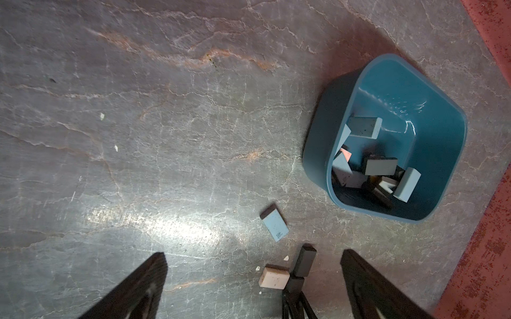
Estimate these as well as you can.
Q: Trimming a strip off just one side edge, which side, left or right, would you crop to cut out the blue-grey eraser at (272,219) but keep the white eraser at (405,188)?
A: left
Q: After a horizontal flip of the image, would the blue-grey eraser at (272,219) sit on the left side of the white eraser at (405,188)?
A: no
